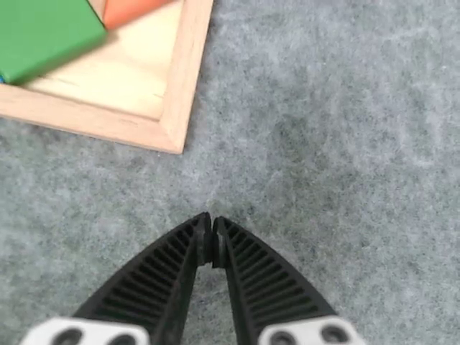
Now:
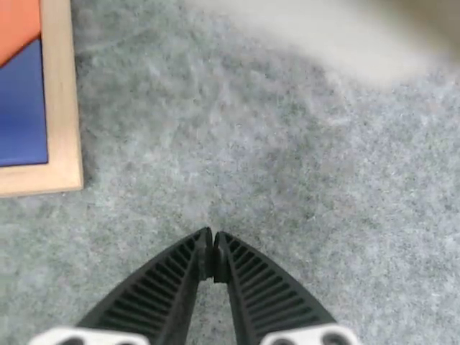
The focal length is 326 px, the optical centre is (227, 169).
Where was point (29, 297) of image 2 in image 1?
[99, 243]
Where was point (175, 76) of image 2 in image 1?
[289, 69]
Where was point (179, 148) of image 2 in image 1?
[271, 141]
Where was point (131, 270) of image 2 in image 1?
hidden
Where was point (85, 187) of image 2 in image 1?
[181, 153]
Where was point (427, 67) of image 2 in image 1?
out of view
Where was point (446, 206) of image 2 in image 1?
out of view
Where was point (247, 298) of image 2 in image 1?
on the gripper
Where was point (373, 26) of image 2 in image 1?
out of view
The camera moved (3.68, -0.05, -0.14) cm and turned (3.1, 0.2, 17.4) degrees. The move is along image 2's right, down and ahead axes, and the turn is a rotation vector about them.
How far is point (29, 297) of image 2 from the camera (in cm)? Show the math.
Match in image 1: (99, 243)
Lens distortion: small
Without the rotation = (99, 243) rotated by (-3.1, -0.2, -17.4) degrees = (127, 298)
Disparity in x = 127 - 29 = 98 px
Pixels from centre = 127 - 227 = -100 px
Depth = (focal length * move right - pixels from centre * move ahead) / disparity = (326 * 3.68 - (-100) * (-0.14)) / 98 = (1199.68 - 14) / 98 = 1185.68 / 98 = 12.1 cm
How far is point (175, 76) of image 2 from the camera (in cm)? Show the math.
Match in image 1: (289, 69)
Lens distortion: small
Without the rotation = (289, 69) rotated by (-3.1, -0.2, -17.4) degrees = (257, 74)
Disparity in x = 257 - 175 = 82 px
Pixels from centre = 257 - 227 = 30 px
Depth = (focal length * move right - pixels from centre * move ahead) / disparity = (326 * 3.68 - 30 * (-0.14)) / 82 = (1199.68 - (-4.2)) / 82 = 1203.88 / 82 = 14.7 cm
